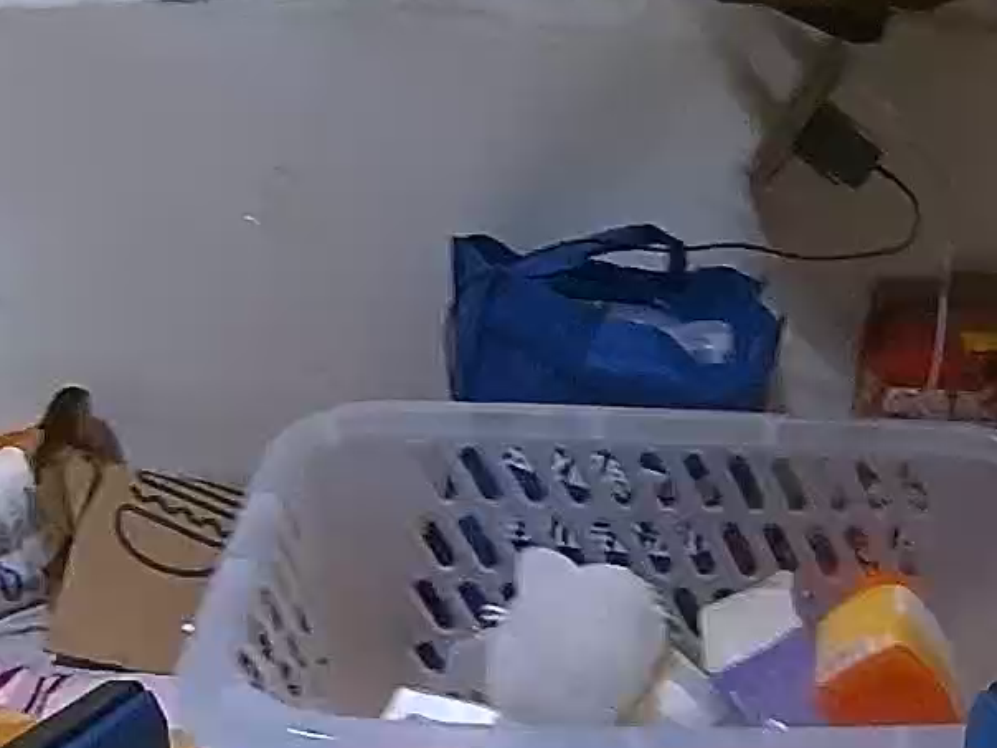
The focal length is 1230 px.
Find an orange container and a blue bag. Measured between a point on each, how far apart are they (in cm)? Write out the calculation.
Orange container: pixel (880, 646), depth: about 38.3 cm
Blue bag: pixel (616, 332), depth: about 93.1 cm
Offset in the image plane: about 14.9 cm
Depth offset = 93.1 - 38.3 = 54.8 cm
Distance = sqrt(offset in the image plane^2 + depth offset^2) = sqrt(14.9^2 + 54.8^2) = 56.8 cm
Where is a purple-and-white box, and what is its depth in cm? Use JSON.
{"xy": [756, 646], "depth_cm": 41.9}
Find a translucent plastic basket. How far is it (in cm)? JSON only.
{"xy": [649, 423], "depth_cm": 43.4}
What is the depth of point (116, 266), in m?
1.002
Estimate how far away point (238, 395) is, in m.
1.058
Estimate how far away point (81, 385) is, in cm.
104.0
